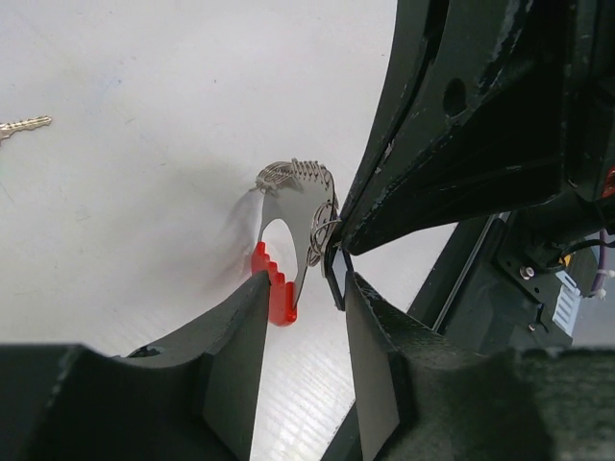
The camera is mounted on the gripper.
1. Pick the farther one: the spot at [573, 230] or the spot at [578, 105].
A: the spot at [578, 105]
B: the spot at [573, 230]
B
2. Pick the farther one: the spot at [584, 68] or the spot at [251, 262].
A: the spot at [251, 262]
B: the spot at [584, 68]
A
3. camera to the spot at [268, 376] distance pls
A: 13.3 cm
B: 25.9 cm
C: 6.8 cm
B
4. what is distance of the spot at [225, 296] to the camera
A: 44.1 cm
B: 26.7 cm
B
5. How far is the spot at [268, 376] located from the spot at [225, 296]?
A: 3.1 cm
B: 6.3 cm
B
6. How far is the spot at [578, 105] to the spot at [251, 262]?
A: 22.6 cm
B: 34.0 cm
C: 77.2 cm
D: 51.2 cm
A
